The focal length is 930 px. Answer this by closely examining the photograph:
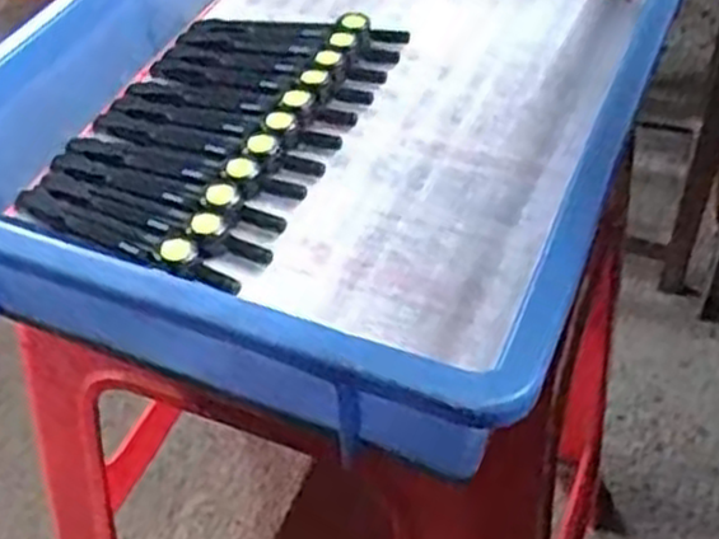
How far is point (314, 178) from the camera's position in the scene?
0.461 m

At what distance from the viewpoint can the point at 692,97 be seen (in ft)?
3.815

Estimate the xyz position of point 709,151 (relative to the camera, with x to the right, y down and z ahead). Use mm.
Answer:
(419, -144, 1168)

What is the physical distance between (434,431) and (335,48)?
28.8cm

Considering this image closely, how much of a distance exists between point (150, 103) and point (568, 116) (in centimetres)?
22.4

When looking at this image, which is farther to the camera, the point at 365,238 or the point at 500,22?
the point at 500,22

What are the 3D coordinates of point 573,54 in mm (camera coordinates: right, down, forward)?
(117, -120, 525)

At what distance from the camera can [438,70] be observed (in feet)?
1.760

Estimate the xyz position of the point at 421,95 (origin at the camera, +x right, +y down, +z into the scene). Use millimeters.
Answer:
(34, -96, 517)

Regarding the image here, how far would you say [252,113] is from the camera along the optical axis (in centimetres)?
49.5

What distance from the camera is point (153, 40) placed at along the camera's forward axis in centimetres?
54.3

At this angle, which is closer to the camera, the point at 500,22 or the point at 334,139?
the point at 334,139

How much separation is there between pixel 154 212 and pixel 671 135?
89.9 cm

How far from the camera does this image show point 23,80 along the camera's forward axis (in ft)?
1.569

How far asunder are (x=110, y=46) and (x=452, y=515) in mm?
324

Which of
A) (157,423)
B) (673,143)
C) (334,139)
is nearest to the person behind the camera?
(334,139)

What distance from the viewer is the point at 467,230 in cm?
43.4

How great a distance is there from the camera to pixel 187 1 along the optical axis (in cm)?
56.8

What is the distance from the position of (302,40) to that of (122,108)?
118 mm

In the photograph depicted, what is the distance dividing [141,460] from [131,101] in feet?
1.141

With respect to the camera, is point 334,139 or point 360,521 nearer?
point 334,139

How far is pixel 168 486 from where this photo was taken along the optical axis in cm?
89.9

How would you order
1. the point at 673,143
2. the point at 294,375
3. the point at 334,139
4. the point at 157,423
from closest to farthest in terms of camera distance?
1. the point at 294,375
2. the point at 334,139
3. the point at 157,423
4. the point at 673,143
